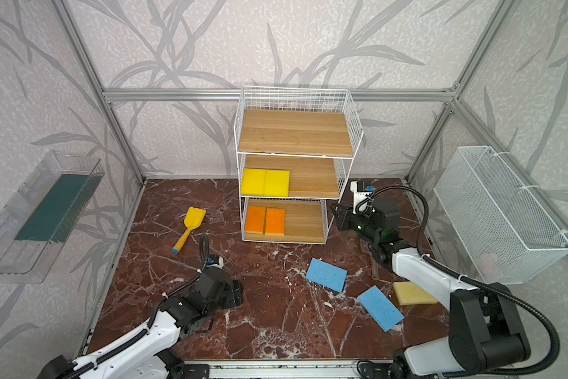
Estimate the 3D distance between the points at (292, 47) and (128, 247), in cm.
87.6
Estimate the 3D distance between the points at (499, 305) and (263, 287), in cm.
61.5
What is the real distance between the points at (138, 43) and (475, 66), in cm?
103.5
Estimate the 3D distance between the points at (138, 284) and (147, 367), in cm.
37.0
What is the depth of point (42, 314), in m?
0.737
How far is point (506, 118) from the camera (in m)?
0.798
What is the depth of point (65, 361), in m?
0.439
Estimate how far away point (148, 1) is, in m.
0.775
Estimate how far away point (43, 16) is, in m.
0.733
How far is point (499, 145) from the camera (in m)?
0.804
